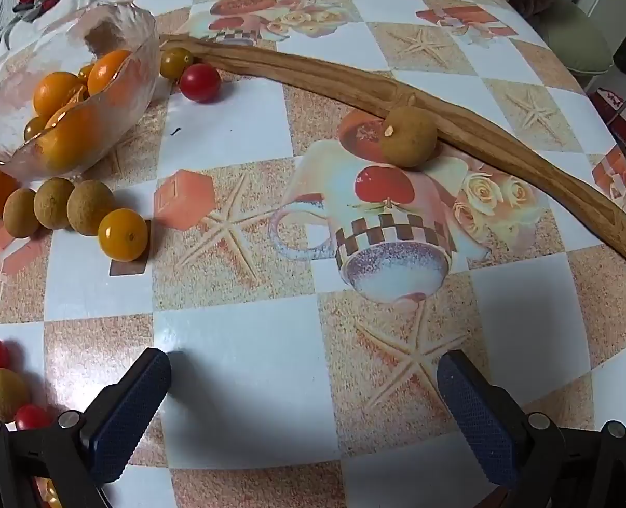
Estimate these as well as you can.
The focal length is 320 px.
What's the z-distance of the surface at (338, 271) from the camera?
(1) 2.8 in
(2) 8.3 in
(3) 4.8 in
3
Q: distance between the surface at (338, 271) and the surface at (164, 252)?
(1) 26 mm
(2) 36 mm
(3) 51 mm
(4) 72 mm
4
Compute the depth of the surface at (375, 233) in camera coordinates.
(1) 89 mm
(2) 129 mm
2
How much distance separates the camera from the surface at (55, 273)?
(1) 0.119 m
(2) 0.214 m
1
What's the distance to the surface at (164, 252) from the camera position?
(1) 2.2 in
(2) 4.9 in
2
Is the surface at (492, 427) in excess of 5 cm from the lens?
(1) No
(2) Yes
2
